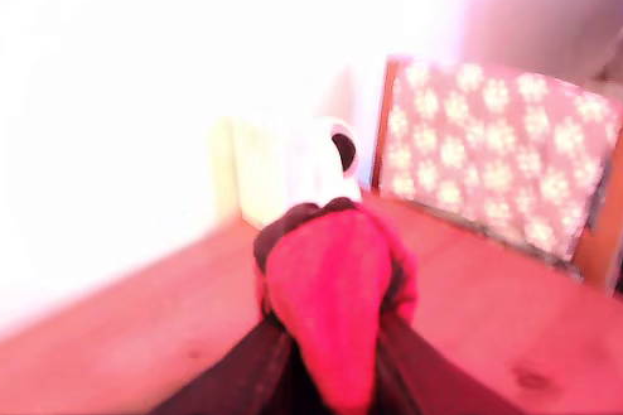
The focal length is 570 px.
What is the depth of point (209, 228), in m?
0.701
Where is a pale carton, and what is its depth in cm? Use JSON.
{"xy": [255, 170], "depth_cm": 66.7}
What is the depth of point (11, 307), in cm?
56.1
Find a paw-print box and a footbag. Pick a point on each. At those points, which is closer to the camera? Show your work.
Paw-print box: pixel (498, 153), depth ≈ 63.3 cm
Footbag: pixel (328, 297), depth ≈ 10.1 cm
Compare the depths: 10.1 < 63.3
Answer: footbag
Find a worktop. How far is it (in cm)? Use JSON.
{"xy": [128, 329], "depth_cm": 56.5}
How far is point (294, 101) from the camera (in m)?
0.718
